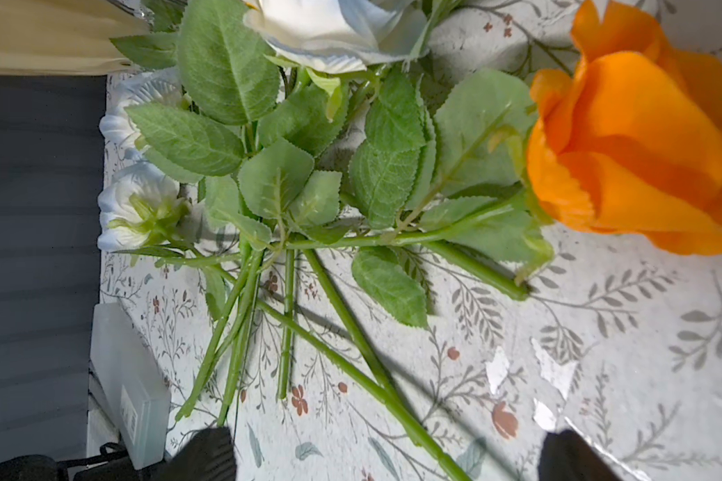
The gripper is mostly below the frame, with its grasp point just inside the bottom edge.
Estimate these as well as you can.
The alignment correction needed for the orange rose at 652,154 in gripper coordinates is 0.060 meters to the right and 0.045 meters up.
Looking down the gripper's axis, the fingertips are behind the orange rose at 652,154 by 0.039 meters.
